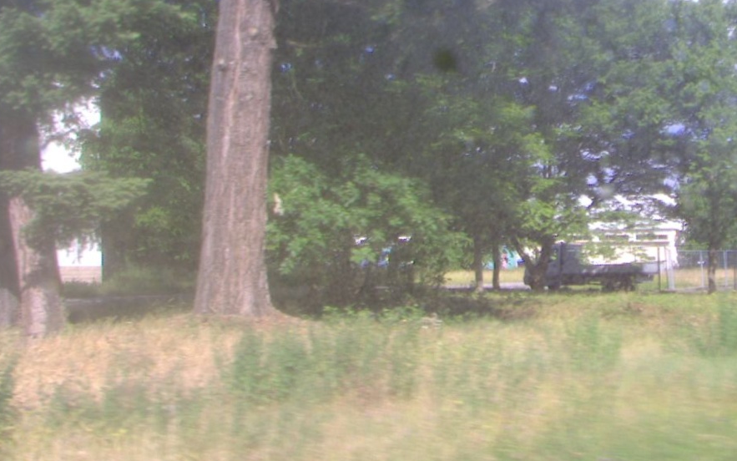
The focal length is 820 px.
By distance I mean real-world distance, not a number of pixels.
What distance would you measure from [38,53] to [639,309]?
11.9 meters

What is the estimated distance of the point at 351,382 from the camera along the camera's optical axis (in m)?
7.82

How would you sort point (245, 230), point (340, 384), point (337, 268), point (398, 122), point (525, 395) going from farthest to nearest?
point (337, 268) → point (398, 122) → point (245, 230) → point (340, 384) → point (525, 395)

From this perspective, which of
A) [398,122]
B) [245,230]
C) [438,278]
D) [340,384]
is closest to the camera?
[340,384]

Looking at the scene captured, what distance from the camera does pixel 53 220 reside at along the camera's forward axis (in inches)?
429

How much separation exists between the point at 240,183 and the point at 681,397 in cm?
803

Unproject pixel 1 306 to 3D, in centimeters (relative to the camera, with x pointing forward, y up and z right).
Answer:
(1318, -109, -516)

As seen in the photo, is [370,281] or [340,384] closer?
[340,384]

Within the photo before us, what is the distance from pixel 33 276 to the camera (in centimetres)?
1170

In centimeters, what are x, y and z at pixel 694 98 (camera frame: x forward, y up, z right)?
(2596, 427, 1081)

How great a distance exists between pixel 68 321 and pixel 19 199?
1.60m

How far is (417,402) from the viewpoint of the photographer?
23.6 feet

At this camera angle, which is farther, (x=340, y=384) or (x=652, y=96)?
(x=652, y=96)

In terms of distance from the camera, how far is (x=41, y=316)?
1163 cm

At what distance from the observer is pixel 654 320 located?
16129mm

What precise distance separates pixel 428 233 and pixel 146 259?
52.6m

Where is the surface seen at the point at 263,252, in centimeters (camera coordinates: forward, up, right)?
(1313, -34, -153)

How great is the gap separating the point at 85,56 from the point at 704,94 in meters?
17.5

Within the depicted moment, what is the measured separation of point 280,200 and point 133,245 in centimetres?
5112

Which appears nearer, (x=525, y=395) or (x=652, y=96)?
(x=525, y=395)

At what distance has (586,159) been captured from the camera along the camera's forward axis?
2749 cm

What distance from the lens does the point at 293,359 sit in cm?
781

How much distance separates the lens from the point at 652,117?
23.2m
